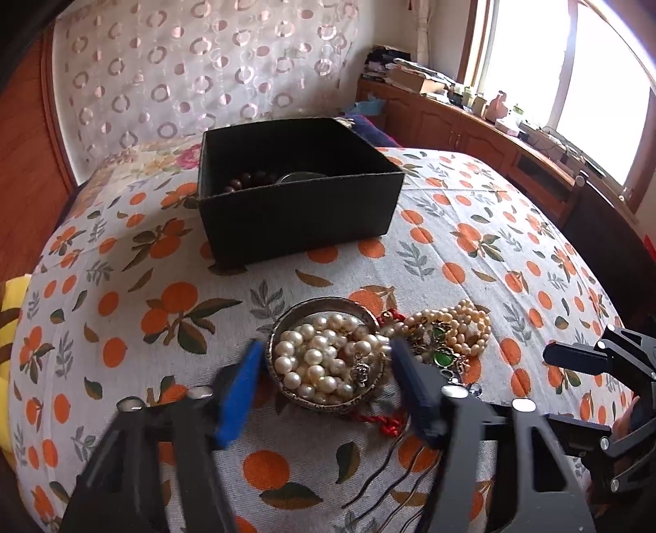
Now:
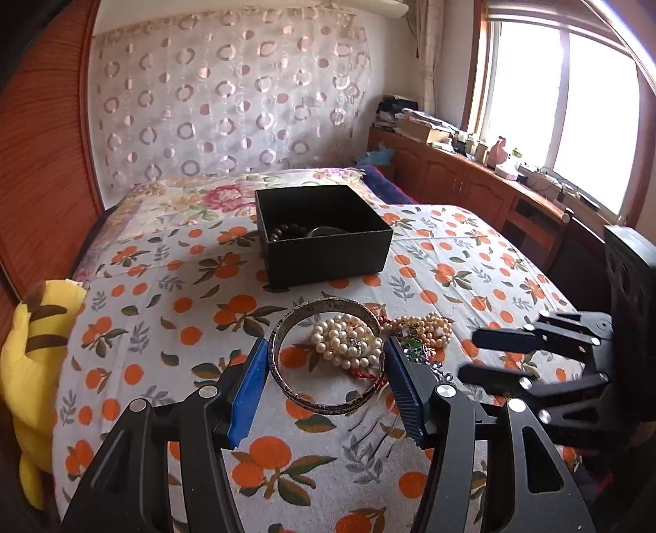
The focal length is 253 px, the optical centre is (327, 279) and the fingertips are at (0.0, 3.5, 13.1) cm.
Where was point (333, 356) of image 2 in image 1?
[313, 392]
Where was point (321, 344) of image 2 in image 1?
[292, 375]
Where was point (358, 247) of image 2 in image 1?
[349, 196]
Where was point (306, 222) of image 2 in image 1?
[277, 167]
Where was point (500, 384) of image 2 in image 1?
[578, 443]
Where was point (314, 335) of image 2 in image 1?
[279, 359]
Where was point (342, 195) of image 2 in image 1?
[324, 129]
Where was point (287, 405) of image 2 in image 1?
[245, 469]
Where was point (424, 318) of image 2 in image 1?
[452, 310]
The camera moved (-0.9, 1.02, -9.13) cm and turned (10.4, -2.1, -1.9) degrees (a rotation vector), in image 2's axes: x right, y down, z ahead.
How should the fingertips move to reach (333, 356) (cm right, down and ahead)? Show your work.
Match in image 1: (313, 392)
Lens distortion: small
Without the rotation = (313, 392) rotated by (-10.4, 2.1, 1.9) degrees = (316, 452)
Parallax in y = 452 − 356 = 96 px
Pixels from centre = 452 − 279 = 173 px
Depth = (focal length × move down − pixels from centre × move ahead) / parallax = (253 × 1.02 − 173 × (-9.13)) / 96 = (258.06 − (-1579.49)) / 96 = 1837.55 / 96 = 19.1 cm
Right of the camera ≈ 0.4 cm
Down from the camera ≈ 6.0 cm
From the fingertips = (right, down, depth) − fingertips = (0.4, 6.0, 19.1) − (0.0, 3.5, 13.1) = (0.4, 2.5, 6.0) cm
Between the fingers? no
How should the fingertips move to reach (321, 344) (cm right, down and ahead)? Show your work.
Match in image 1: (292, 375)
Lens distortion: small
Without the rotation = (292, 375) rotated by (-10.4, 2.1, 1.9) degrees = (294, 430)
Parallax in y = 430 − 344 = 86 px
Pixels from centre = 430 − 279 = 151 px
Depth = (focal length × move down − pixels from centre × move ahead) / parallax = (253 × 1.02 − 151 × (-9.13)) / 86 = (258.06 − (-1378.63)) / 86 = 1636.69 / 86 = 19.0 cm
Right of the camera ≈ -0.5 cm
Down from the camera ≈ 5.1 cm
From the fingertips = (right, down, depth) − fingertips = (-0.5, 5.1, 19.0) − (0.0, 3.5, 13.1) = (-0.5, 1.6, 5.9) cm
Between the fingers? no
